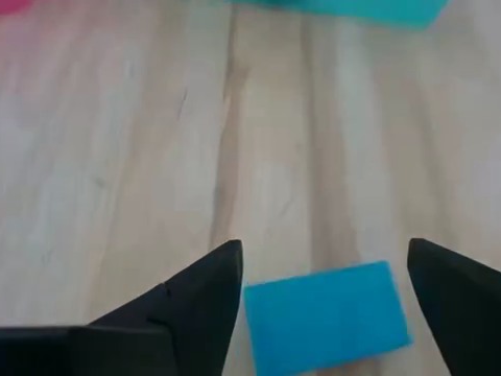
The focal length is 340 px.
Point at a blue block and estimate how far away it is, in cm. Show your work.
Pixel: (326, 316)
Edge pixels: (250, 334), (400, 304)
Apparent size = √((400 - 250)² + (334 - 304)²) = 153 px
True size ≈ 6.3 cm
Distance = focal length · true size / apparent size = 340 · 6.3 / 153 = 14.0 cm
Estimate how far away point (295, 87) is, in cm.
21.5
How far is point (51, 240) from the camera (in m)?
0.15
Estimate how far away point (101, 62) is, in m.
0.20
